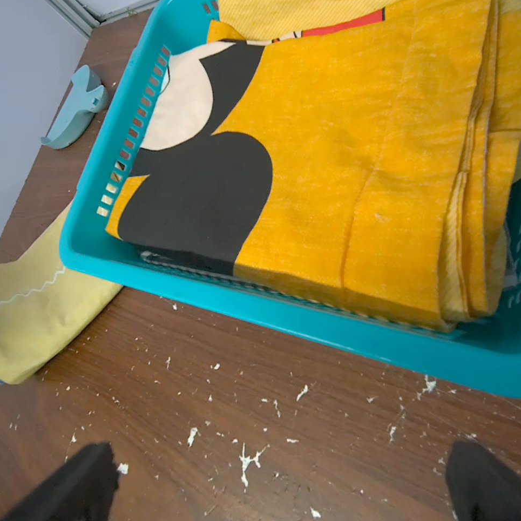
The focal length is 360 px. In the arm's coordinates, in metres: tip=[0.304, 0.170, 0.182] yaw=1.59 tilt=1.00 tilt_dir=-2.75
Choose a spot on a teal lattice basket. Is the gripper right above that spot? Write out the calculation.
Teal lattice basket: at (348, 326)
Going straight down, the gripper lands at: (392, 454)
Offset right in the picture ≈ 0.009 m (as if seen from straight overhead; perspective puts the point's pixel left of the landing spot)
Offset up in the picture ≈ 0.050 m
Picture right, in the arm's axes = (cos(yaw), sin(yaw)) = (cos(1.59), sin(1.59)) = (-0.019, 1.000)
Picture up, in the arm's axes = (-sin(yaw), cos(yaw)) = (-1.000, -0.019)
Move = offset right · picture right + offset up · picture up = 0.009 · (-0.019, 1.000) + 0.050 · (-1.000, -0.019) = (-0.050, 0.008) m
Target = tip + move = (0.304, 0.170) + (-0.050, 0.008) = (0.254, 0.178) m
Distance to move = √((-0.050)² + 0.008²) = 0.051 m
Lined up (within 0.02 m)? 0.051 ≥ 0.02, so no
